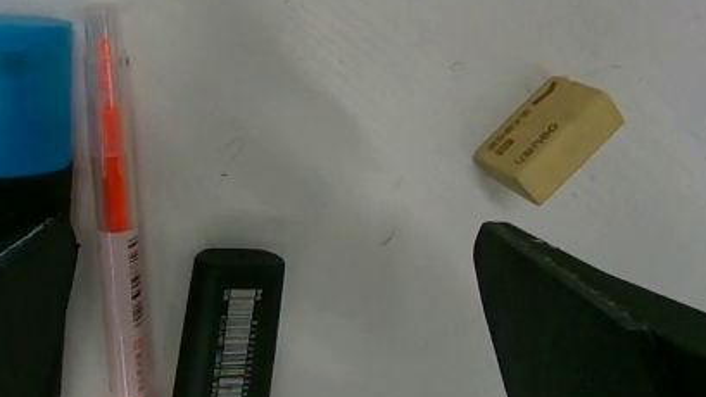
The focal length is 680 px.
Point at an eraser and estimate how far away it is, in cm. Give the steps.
Location: (549, 137)
Edge pixels: (503, 183), (598, 88)
Size in pixels = √((598 - 503)² + (183 - 88)²) = 134 px
Physical size ≈ 3.4 cm
Depth = focal length × physical size / size in pixels = 680 × 3.4 / 134 = 17.3 cm
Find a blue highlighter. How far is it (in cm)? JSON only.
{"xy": [0, 126], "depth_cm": 13.9}
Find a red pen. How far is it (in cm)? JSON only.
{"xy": [118, 247], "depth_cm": 16.2}
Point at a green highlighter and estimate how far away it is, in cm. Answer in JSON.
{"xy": [221, 385], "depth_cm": 17.4}
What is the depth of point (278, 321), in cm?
17.9
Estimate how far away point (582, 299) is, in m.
0.096
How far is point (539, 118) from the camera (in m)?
0.182
